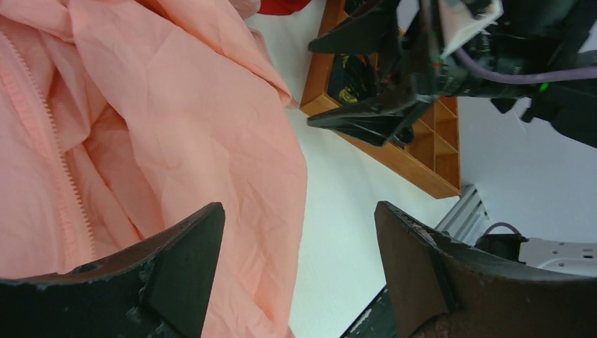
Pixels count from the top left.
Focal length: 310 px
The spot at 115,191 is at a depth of 23.2 cm.
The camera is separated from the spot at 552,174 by 60.3 cm.
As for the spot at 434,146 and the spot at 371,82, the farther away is the spot at 434,146.
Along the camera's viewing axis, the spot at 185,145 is 24.0 cm out.
